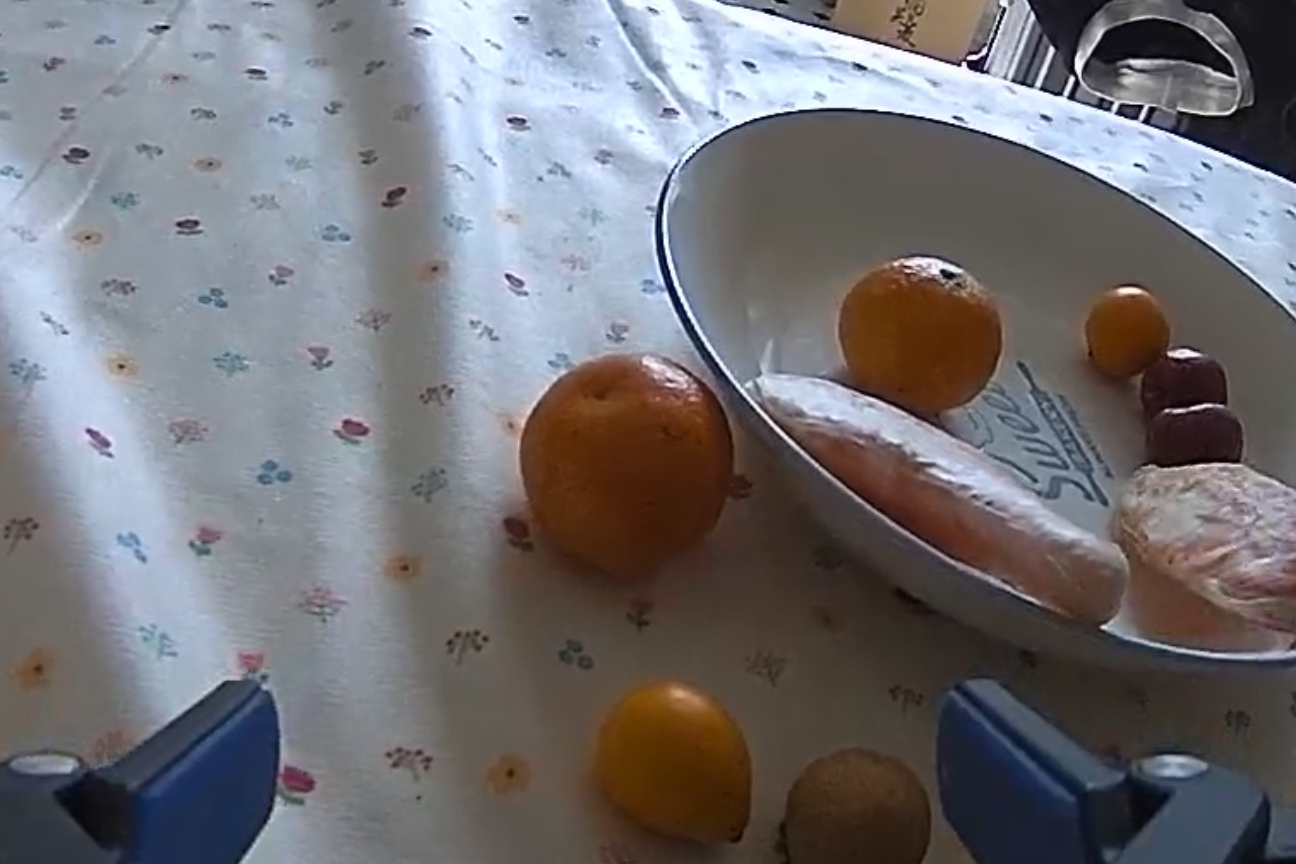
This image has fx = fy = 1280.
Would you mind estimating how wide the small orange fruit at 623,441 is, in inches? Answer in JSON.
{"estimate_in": 1.6}
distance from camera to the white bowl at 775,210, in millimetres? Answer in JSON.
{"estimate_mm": 333}
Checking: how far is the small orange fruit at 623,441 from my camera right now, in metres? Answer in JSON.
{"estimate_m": 0.236}
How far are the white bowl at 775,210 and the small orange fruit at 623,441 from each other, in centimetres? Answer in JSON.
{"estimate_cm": 12.0}
